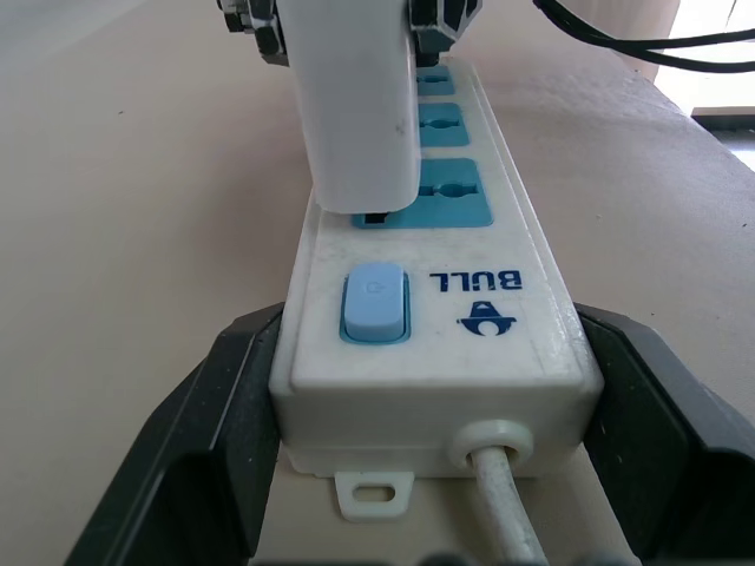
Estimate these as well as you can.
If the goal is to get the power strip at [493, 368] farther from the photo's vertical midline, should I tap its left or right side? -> Left.
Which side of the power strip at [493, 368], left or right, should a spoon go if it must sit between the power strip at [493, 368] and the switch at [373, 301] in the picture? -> Left.
